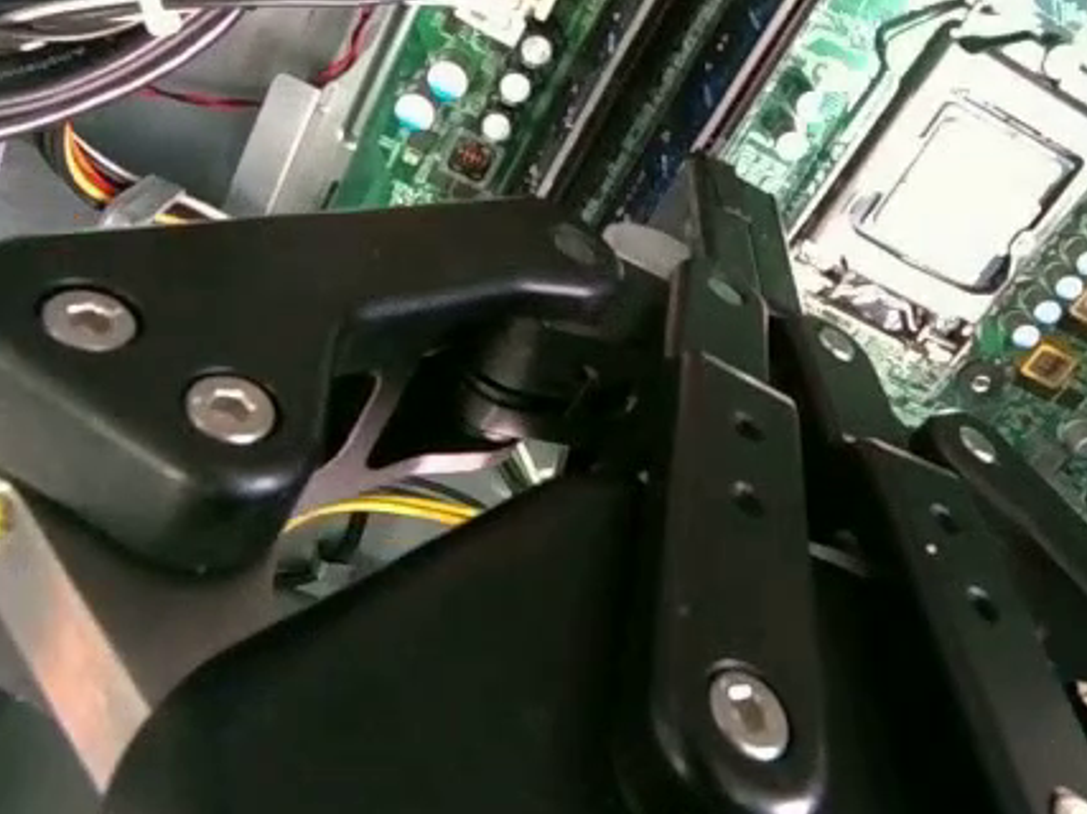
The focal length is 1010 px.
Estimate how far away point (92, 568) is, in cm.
6.7
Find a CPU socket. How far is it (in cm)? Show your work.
Position in the image: (981, 156)
Edges: (887, 289), (1035, 78)
Apparent size = √((1035 − 887)² + (289 − 78)²) = 258 px
Actual size ≈ 5.4 cm
Distance from the camera = focal length × actual size / apparent size = 1010 × 5.4 / 258 = 21.1 cm
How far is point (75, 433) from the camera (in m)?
0.066
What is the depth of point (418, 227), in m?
0.103
